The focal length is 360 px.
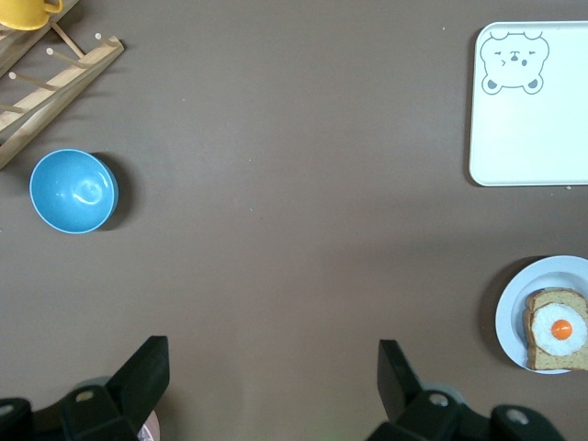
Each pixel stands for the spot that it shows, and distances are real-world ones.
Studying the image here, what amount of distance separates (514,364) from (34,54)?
101.0 cm

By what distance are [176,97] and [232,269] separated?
309mm

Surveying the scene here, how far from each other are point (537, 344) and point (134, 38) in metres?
0.863

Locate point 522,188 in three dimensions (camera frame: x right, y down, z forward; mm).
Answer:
(399, -63, 626)

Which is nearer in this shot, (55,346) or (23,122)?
(23,122)

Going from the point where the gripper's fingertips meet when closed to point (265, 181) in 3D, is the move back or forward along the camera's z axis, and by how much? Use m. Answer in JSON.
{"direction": "forward", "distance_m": 0.453}

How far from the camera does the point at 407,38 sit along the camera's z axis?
1.930 ft

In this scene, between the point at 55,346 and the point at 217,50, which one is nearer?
the point at 217,50

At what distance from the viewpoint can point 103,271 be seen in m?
0.635

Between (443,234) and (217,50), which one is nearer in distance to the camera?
(217,50)

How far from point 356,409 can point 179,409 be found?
1.111 ft

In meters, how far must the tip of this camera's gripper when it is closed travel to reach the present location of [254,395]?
0.575

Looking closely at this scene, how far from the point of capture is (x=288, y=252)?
635mm

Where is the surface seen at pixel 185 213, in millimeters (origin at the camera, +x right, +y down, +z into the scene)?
(-196, -19, 623)

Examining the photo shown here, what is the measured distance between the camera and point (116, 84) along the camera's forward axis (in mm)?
592

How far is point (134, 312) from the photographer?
2.121 ft

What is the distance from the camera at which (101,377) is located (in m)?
0.662

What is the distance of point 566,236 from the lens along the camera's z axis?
0.639 metres

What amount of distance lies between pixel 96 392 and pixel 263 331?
0.567 metres

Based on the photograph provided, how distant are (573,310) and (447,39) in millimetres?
509

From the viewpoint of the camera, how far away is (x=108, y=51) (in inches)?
22.37

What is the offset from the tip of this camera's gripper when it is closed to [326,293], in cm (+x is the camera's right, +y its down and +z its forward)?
(6.4, 6.3, 48.2)

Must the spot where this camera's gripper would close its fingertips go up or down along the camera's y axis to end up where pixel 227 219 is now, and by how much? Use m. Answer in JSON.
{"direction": "up", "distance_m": 0.072}

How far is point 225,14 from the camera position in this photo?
57.9 cm

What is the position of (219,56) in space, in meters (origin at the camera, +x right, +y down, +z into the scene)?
(-0.129, -0.279, 0.588)
